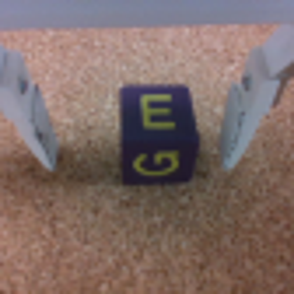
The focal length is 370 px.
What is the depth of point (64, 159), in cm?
18.1
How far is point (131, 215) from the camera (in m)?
0.165
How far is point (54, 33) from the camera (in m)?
0.242
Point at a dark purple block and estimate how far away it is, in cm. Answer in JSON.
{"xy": [159, 138], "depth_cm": 15.4}
